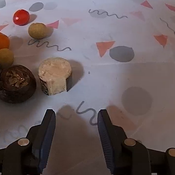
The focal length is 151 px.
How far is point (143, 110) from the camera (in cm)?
12.6
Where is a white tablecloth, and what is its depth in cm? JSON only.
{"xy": [165, 74], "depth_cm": 14.9}
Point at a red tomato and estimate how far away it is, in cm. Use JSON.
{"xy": [21, 16], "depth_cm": 22.9}
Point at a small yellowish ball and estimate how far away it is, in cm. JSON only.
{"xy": [4, 57], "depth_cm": 16.7}
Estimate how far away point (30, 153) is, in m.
0.071
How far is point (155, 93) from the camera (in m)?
0.135
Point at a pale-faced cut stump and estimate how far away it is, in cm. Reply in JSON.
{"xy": [55, 77], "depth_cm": 13.3}
